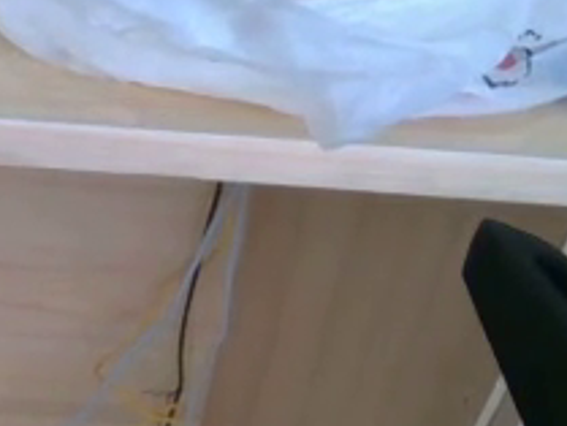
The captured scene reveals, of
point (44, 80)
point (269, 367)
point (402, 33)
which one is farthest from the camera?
point (269, 367)

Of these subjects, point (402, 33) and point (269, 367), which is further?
point (269, 367)

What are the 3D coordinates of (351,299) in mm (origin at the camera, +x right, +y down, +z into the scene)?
(41, 59, 610)

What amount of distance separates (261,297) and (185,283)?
0.13 metres

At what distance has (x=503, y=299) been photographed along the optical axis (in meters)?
0.13

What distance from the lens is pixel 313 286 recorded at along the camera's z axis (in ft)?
2.24

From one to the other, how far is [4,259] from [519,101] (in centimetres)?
63.7

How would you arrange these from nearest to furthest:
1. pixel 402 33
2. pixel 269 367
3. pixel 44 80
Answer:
pixel 402 33, pixel 44 80, pixel 269 367

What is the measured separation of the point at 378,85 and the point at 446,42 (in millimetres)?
26

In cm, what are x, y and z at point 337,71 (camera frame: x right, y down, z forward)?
(1.4, -4.0, 26.9)

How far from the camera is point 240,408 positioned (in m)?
0.84

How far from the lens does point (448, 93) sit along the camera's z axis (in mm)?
270

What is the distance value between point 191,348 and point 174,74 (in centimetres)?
65.9

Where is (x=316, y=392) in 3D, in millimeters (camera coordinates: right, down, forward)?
(21, 132, 662)

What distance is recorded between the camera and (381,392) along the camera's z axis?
559mm

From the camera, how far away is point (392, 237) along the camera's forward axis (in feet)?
1.84

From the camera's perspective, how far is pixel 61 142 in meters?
0.29

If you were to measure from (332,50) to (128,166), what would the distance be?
7.8 cm

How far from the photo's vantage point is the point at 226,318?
891 millimetres

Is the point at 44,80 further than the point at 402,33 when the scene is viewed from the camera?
Yes

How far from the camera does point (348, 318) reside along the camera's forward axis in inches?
24.12

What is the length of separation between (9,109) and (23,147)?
0.052 feet
